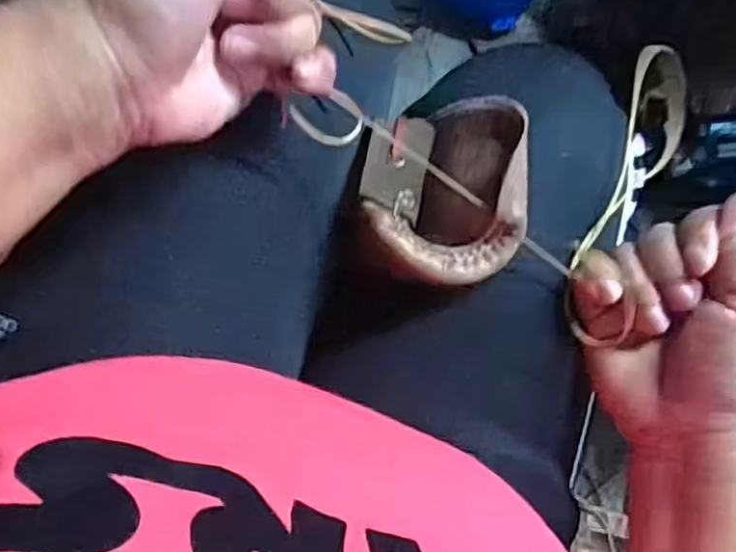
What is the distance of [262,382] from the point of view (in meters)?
0.283

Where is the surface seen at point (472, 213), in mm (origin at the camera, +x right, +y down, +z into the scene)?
(48, -26, 334)

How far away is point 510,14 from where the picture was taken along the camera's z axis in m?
0.796

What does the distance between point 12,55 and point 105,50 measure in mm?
29

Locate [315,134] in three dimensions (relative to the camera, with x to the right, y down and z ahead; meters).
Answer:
(-0.024, -0.058, 0.305)

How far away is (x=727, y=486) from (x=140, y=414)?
24.9 cm

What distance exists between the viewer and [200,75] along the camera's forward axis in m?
0.272

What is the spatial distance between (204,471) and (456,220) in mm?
196

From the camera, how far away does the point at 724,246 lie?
32.0 cm

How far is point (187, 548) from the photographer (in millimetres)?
146

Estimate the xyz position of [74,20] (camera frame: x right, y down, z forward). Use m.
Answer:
(-0.095, -0.080, 0.229)

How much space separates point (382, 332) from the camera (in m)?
0.363

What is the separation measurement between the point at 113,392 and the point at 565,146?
0.244 meters

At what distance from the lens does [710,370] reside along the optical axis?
306 millimetres

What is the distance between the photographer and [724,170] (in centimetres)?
80.3

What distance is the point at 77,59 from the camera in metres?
0.231

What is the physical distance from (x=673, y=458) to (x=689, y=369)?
0.133ft
